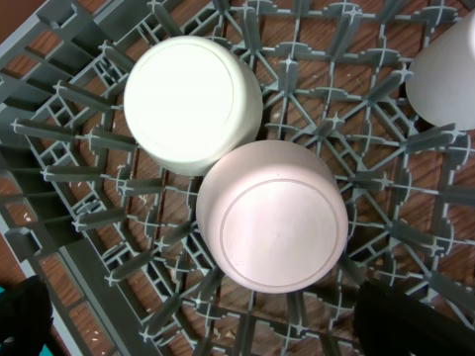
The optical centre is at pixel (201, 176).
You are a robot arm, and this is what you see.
Q1. Taking the point where the gripper's fingers meet when closed as the origin, give the x, y, z location of the cup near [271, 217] in cm along the camera axes, x right, y down, z forward.
A1. (4.7, -0.8, 12.2)

